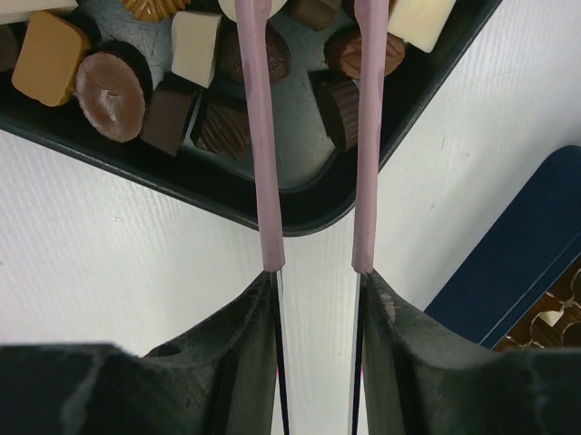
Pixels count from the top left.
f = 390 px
> To group a napkin with the round brown chocolate seen at (x=108, y=88), which side of the photo, right or left, should it be placed on?
left
> Is nudging the round brown chocolate seen at (x=108, y=88) to the right in the camera frame the way to close the gap between it and the gripper?
yes
